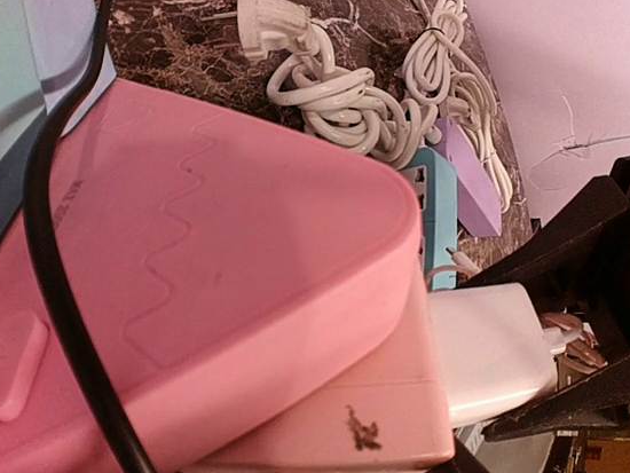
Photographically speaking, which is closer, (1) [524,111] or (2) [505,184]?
(2) [505,184]

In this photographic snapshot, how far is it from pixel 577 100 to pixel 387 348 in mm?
702

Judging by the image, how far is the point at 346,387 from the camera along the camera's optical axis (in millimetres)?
72

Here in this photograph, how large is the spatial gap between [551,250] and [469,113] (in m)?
0.253

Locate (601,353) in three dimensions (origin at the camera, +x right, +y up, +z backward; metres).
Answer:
(0.122, -0.049, -0.132)

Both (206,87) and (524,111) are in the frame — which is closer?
(206,87)

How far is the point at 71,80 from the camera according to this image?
75 mm

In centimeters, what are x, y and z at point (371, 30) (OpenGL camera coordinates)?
(5.1, 18.0, -30.9)

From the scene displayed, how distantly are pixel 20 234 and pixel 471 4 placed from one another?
2.426 ft

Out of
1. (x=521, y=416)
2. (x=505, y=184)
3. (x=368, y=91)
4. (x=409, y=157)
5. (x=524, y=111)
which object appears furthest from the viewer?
(x=524, y=111)

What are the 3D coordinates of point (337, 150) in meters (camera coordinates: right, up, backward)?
(0.004, 0.016, -0.073)

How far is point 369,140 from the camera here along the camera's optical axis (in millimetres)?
215

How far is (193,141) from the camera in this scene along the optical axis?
2.93 inches

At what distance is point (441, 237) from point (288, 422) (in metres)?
0.200

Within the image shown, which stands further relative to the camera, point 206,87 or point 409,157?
point 409,157

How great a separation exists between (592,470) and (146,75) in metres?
4.402

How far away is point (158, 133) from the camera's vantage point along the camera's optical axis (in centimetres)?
7.6

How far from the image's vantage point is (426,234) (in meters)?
0.243

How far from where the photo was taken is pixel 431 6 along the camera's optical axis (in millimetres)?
428

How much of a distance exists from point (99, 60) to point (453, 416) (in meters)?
0.131

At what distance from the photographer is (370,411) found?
0.225ft

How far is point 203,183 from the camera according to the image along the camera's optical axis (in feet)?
0.215

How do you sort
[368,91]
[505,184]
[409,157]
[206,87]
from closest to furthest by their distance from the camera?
[206,87], [368,91], [409,157], [505,184]
